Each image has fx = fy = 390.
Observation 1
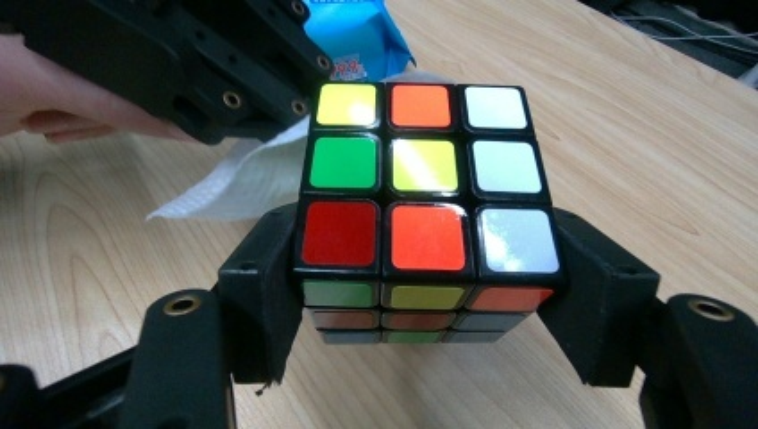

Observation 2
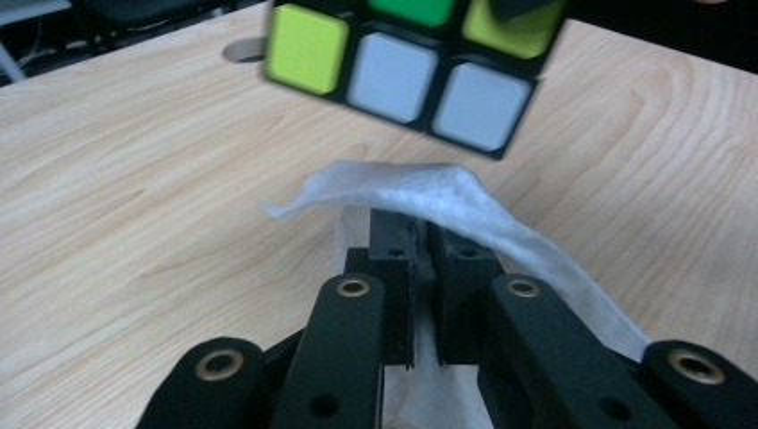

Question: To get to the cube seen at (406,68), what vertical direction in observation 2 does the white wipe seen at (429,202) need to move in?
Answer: Up.

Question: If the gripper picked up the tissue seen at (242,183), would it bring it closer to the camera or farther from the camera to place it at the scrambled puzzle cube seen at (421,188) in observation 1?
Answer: Closer.

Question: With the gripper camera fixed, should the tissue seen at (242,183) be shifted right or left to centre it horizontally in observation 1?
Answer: Right.

